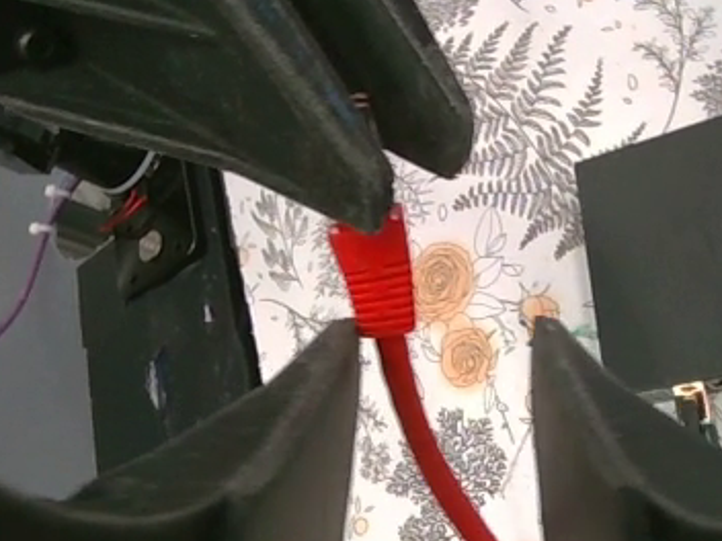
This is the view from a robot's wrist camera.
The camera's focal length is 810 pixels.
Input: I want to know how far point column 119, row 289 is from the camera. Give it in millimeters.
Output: 537 millimeters.
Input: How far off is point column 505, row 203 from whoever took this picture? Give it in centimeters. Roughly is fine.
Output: 37 centimeters.
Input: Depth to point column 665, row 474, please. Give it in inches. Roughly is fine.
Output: 3 inches.
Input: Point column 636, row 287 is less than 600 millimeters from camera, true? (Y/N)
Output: Y.
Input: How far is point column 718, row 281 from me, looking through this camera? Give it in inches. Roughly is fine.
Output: 11 inches.
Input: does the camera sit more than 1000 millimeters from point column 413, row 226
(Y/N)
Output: N.
